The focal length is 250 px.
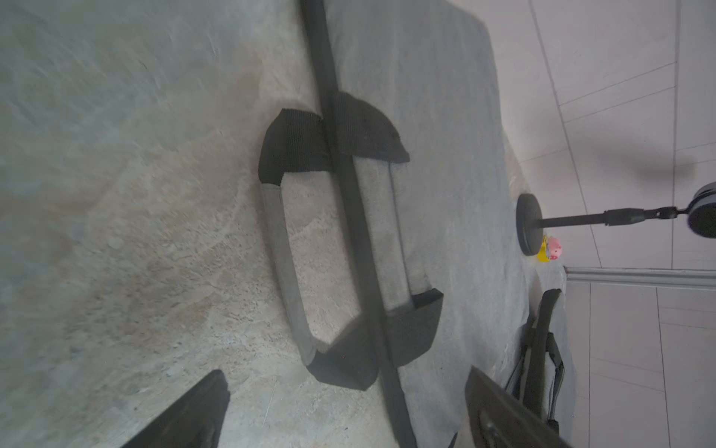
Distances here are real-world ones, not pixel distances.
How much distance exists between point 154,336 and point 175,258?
0.034 metres

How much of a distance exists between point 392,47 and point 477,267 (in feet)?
0.688

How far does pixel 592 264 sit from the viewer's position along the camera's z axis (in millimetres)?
706

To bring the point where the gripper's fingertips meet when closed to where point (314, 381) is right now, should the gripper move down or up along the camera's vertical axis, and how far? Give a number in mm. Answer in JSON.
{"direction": "down", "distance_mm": 42}

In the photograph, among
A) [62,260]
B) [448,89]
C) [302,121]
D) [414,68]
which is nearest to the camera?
[62,260]

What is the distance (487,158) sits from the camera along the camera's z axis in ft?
1.048

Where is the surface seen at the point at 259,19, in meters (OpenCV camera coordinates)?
(-0.056, -0.124, 0.156)

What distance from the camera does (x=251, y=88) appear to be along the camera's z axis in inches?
5.91

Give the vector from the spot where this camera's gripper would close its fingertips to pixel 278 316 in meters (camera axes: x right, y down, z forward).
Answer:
(-0.043, -0.002, 0.057)

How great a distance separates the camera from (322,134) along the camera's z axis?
16.9cm

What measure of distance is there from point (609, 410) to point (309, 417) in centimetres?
83.2

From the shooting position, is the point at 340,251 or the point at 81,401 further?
the point at 340,251

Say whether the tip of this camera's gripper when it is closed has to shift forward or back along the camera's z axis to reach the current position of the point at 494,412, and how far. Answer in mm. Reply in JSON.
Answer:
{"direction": "back", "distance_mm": 21}

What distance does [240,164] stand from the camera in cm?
14.4

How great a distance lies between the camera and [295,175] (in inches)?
6.43

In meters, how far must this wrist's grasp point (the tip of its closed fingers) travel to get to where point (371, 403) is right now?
0.124

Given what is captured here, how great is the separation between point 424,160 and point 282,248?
0.132 metres

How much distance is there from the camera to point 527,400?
0.358 metres

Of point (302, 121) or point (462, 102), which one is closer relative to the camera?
point (302, 121)

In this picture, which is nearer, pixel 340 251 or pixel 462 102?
pixel 340 251

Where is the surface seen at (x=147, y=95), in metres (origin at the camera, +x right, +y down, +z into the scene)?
(-0.096, -0.061, 0.119)

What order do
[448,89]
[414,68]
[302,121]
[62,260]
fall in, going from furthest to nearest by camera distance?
[448,89] → [414,68] → [302,121] → [62,260]

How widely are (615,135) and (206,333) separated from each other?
2.056ft

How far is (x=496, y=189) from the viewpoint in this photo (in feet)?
1.121

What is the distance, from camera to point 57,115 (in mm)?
100

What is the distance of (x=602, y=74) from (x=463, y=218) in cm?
34.2

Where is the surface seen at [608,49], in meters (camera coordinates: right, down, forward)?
(0.349, -0.229, 0.337)
